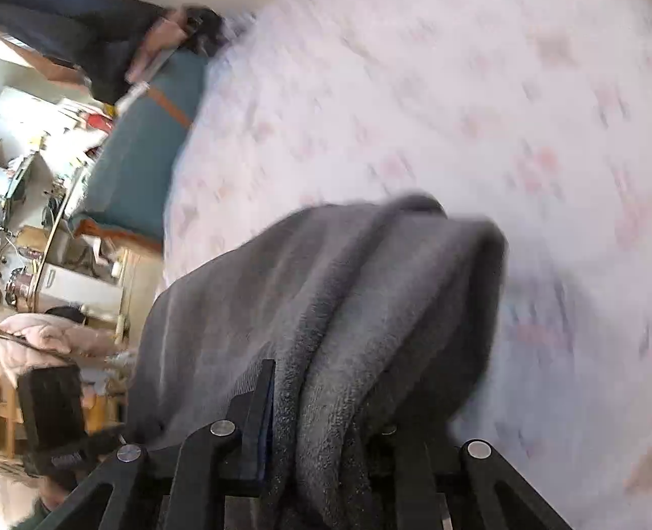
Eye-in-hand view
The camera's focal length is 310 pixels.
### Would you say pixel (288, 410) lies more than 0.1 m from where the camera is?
Nope

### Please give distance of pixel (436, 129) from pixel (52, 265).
2.534 m

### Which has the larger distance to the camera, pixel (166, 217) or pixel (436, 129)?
Pixel (166, 217)

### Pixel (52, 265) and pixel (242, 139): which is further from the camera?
Pixel (52, 265)

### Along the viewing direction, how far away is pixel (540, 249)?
0.166 m

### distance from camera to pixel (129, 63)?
0.726 m

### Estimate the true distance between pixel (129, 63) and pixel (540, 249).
1.172 m

